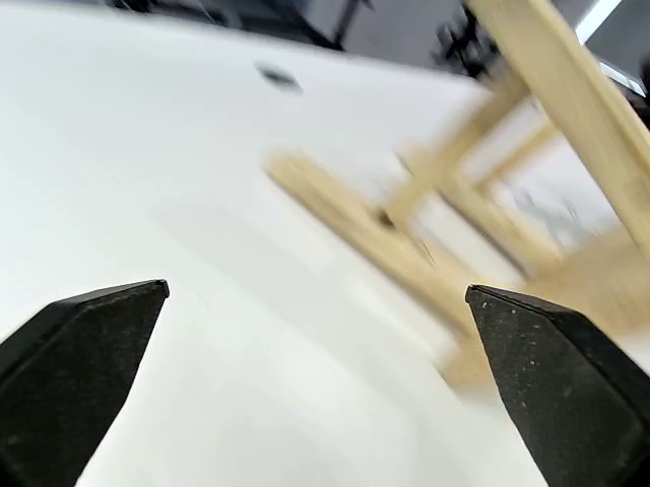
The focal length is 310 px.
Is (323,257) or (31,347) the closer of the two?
(31,347)

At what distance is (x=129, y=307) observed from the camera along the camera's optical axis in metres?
0.080

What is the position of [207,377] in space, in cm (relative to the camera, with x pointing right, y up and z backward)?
(-5.6, -5.4, -14.9)

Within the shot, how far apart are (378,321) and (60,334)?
0.579 feet

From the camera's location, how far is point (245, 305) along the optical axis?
0.590 feet

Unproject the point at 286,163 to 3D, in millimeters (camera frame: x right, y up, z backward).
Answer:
(-34, 92, -278)

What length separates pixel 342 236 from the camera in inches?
10.20

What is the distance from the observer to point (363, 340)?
0.195m

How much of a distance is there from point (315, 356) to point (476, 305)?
10.4 cm

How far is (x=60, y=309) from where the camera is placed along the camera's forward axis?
0.064m

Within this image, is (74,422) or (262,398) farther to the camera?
(262,398)

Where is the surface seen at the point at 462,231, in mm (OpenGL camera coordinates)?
(155, 38, -347)

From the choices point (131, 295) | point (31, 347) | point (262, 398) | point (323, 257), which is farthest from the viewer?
point (323, 257)

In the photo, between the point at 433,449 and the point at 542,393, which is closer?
the point at 542,393

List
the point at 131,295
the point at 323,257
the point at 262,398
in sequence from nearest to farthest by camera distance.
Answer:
the point at 131,295
the point at 262,398
the point at 323,257

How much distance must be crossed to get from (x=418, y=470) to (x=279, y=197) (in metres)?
0.209

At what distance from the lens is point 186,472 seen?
12.3cm

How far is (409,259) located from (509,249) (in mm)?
179

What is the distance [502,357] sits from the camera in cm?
8.1

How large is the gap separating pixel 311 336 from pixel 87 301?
0.128m

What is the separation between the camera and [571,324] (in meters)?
0.064

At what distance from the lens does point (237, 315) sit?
0.174 metres

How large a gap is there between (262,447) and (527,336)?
0.394 feet
